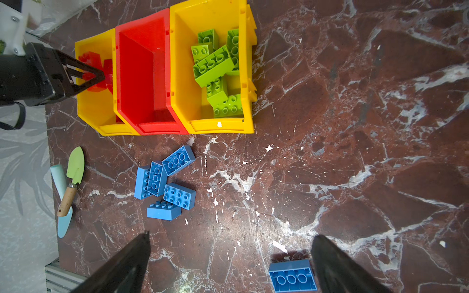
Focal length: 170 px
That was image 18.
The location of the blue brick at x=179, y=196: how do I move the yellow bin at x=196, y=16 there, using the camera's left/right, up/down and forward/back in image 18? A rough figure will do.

0.05 m to the left, 0.28 m down, 0.07 m forward.

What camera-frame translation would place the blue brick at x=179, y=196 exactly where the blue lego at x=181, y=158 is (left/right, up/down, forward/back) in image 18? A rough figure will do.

0.00 m to the right, 0.07 m up, 0.00 m back.

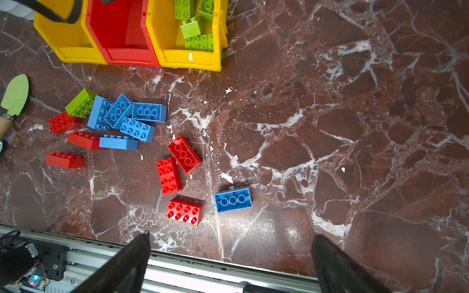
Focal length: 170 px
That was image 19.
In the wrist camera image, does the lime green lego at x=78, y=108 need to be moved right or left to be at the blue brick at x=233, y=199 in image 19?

Right.

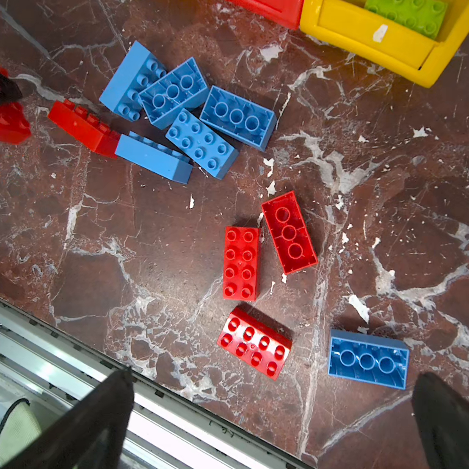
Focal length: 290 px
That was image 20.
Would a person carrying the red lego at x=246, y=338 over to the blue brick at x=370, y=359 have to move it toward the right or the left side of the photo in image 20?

Right.

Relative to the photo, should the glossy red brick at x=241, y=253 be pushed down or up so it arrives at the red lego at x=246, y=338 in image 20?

Down.

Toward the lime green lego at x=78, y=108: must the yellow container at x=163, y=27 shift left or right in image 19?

Left.

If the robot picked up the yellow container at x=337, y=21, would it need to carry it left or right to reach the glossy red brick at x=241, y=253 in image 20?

Left.

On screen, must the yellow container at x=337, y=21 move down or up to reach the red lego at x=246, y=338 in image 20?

Down.

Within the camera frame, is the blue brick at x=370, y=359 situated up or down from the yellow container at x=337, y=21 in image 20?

Down.

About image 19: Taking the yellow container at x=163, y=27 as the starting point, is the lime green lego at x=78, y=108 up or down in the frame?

Down.

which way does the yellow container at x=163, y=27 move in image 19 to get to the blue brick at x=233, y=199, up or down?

Down.

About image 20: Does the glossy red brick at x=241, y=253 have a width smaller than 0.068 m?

Yep.

